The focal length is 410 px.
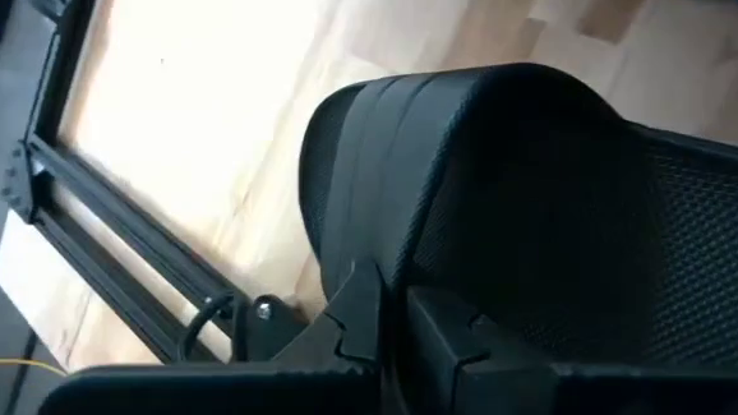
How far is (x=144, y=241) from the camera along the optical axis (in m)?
0.31

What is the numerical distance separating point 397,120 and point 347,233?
0.112 feet

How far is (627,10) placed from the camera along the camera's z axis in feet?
0.61

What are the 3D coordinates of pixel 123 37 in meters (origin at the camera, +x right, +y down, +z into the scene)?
(-0.204, -0.141, 0.336)

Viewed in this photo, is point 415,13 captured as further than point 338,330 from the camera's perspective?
Yes

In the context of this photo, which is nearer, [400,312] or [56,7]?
[400,312]

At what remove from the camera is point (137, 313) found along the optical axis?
0.31m

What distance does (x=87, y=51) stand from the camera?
1.162 feet

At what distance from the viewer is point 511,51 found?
0.21m

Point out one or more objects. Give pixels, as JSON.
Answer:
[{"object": "black slide", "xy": [522, 196]}]

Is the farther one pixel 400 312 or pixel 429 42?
pixel 429 42

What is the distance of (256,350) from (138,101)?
0.23 meters

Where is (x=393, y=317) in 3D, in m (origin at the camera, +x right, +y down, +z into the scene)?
(0.005, 0.023, 0.088)

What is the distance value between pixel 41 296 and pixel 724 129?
1.677 feet

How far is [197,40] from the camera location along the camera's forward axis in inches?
11.79

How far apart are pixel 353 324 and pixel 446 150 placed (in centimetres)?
4.1

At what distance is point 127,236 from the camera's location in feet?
1.03

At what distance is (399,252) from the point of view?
9.1 cm
